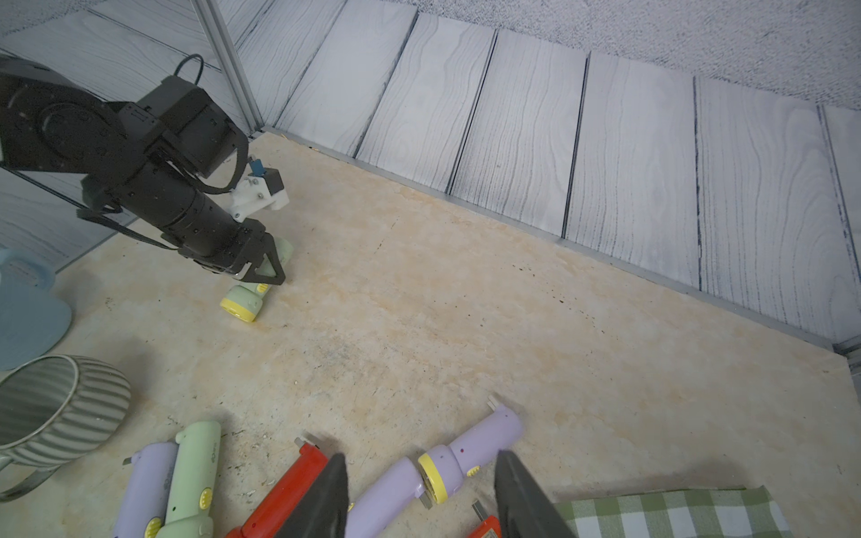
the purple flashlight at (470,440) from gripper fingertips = 25 cm.
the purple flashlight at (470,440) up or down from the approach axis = Down.
